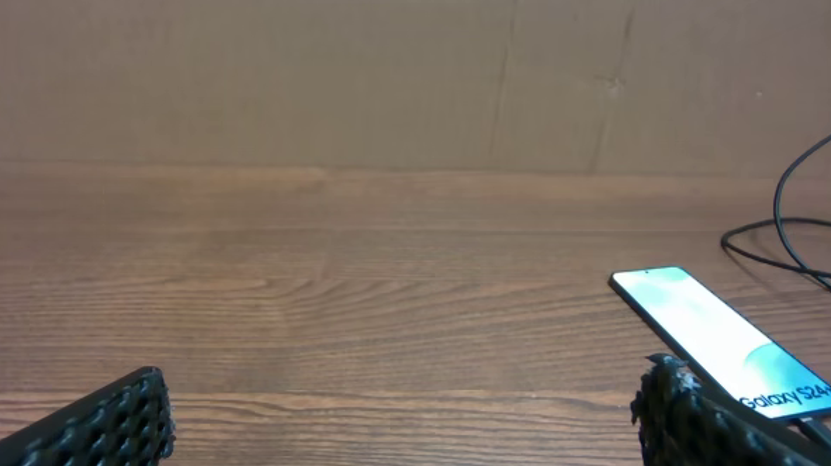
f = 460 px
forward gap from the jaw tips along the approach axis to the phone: 18 centimeters
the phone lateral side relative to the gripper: Right
